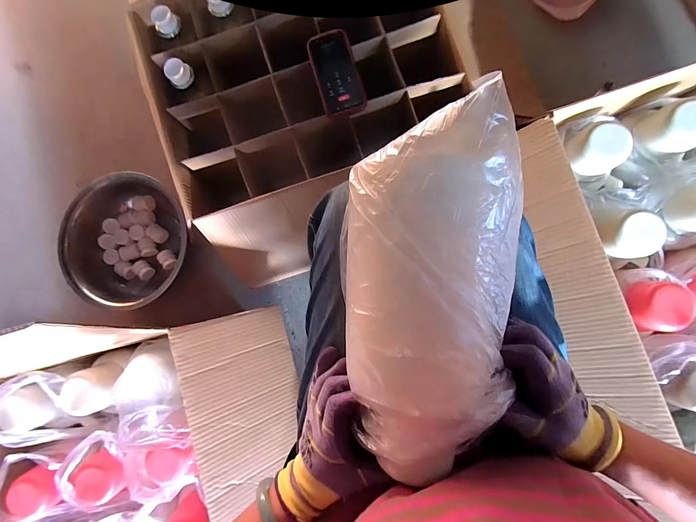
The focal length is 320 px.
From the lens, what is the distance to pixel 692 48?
2.614 feet

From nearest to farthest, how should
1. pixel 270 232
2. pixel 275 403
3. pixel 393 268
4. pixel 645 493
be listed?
pixel 393 268 < pixel 645 493 < pixel 275 403 < pixel 270 232

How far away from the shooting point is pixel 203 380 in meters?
0.553

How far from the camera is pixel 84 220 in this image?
82.1 cm

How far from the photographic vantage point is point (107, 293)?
2.843ft

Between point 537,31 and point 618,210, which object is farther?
point 537,31

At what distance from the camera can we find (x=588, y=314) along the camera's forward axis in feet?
1.678

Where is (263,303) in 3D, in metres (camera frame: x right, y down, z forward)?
(-0.231, 0.115, 0.874)

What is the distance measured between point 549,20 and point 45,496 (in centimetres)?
149.2

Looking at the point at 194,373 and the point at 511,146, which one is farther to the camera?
the point at 194,373

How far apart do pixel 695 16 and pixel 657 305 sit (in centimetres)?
79.7

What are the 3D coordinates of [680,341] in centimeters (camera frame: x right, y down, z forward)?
(51.4, 12.5, 49.6)

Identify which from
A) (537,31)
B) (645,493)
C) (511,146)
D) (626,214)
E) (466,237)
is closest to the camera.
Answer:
(511,146)

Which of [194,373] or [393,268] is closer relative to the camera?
[393,268]

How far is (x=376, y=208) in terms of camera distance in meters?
0.251

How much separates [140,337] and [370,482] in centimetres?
42.4

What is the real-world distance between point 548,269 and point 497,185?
42.3 cm

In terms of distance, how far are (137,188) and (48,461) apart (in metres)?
0.614

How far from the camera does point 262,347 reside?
627 millimetres

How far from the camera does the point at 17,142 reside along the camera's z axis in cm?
92.0

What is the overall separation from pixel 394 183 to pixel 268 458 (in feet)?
1.864

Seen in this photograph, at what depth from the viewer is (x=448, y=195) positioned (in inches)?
8.53

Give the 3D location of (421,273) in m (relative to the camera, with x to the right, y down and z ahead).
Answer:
(0.055, 0.009, 0.242)
